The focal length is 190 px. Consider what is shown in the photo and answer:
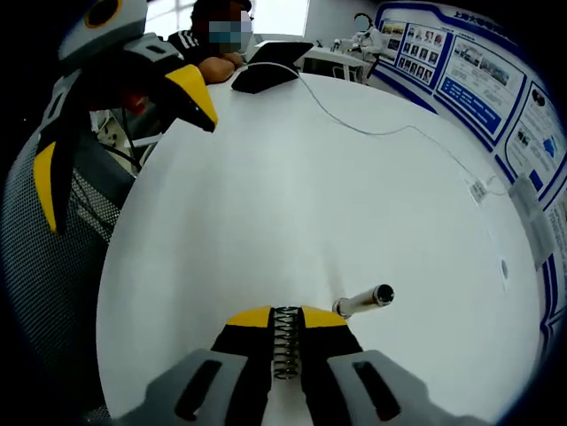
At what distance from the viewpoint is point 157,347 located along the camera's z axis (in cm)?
8.9

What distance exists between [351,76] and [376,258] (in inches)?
90.36

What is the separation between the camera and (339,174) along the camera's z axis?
0.663 feet

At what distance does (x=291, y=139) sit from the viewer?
23.0 cm

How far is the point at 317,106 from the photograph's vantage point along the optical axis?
306 mm

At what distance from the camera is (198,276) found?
127mm

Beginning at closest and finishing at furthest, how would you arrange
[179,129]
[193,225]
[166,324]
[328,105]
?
[166,324] → [193,225] → [179,129] → [328,105]

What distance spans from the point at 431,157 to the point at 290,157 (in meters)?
0.296

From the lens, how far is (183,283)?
0.400ft

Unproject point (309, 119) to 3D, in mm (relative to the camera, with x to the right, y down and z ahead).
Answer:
(37, -161, 271)

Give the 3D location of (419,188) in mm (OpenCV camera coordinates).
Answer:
(185, -42, 211)

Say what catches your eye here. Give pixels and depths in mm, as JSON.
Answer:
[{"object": "spring", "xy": [284, 343], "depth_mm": 91}, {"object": "white table", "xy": [293, 203], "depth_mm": 173}]

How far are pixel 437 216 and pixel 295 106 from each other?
290 millimetres

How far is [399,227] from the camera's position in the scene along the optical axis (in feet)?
0.560

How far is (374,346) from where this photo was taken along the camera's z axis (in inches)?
4.24

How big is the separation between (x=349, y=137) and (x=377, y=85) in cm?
394.0

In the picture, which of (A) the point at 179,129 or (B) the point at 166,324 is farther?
(A) the point at 179,129

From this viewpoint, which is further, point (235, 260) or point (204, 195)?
point (204, 195)
